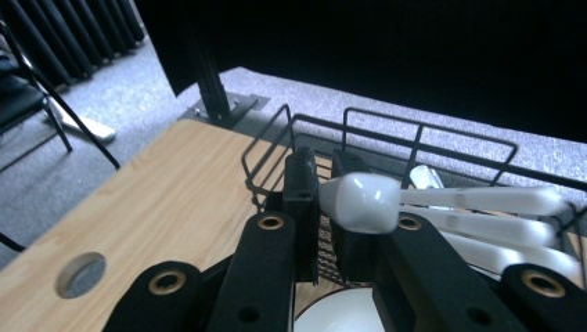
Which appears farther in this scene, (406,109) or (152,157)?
(406,109)

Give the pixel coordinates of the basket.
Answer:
(428, 141)

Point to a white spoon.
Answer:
(363,201)

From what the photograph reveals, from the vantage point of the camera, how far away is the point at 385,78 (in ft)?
3.742

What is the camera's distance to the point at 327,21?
110.7 cm

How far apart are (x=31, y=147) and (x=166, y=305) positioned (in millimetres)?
1896

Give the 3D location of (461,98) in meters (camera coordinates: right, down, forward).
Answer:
(0.593, -0.239, 1.055)

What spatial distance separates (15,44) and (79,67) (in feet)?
3.322

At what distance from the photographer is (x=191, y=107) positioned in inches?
61.09

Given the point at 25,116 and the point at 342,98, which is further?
the point at 342,98

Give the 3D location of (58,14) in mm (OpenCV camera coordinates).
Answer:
(-1294, -840, 1645)

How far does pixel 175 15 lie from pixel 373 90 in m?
0.840

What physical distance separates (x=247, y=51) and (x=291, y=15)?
1.036ft

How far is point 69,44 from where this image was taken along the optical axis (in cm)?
173.1

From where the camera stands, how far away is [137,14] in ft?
6.996

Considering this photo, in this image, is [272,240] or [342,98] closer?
[272,240]

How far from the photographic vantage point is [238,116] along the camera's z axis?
4.859ft

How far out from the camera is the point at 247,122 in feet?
4.738

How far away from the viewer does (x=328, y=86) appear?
4.280 ft
